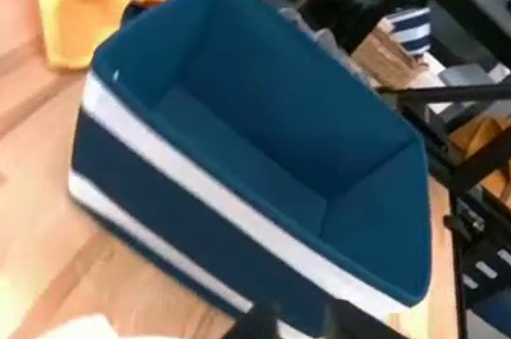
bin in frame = Yes
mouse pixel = Not visible
